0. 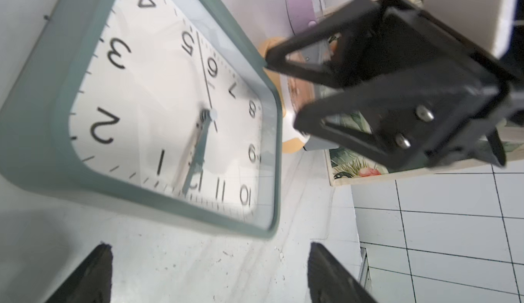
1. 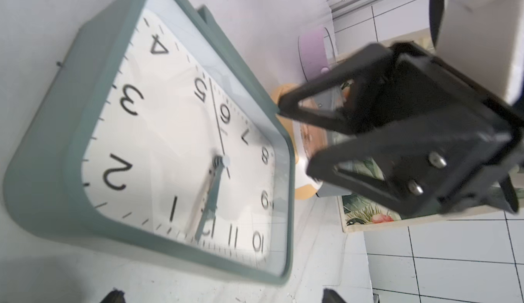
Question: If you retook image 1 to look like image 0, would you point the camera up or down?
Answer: Down

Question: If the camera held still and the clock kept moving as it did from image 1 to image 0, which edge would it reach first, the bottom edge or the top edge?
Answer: The top edge

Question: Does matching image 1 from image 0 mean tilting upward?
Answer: Yes

